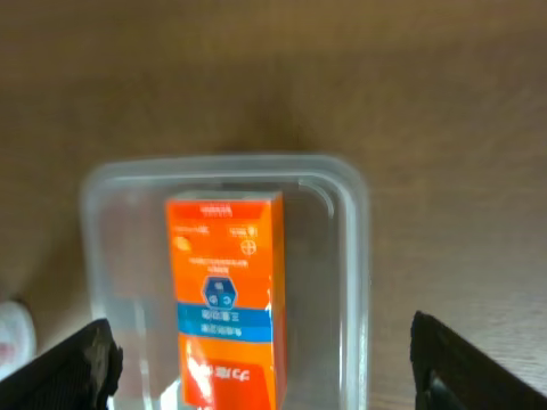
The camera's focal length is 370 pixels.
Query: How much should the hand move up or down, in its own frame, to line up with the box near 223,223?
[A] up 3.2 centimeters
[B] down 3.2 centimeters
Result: [B] down 3.2 centimeters
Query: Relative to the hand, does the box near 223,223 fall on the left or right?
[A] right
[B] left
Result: [B] left
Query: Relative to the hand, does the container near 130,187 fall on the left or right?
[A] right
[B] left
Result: [B] left
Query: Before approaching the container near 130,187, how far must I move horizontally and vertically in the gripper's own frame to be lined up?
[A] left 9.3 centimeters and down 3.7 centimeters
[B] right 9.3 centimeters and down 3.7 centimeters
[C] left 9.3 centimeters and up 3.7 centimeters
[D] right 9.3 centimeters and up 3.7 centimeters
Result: [A] left 9.3 centimeters and down 3.7 centimeters
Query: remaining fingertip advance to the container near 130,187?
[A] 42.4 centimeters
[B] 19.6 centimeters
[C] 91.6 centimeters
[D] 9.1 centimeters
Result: [B] 19.6 centimeters
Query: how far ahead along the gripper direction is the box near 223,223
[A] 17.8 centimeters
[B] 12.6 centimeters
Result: [B] 12.6 centimeters
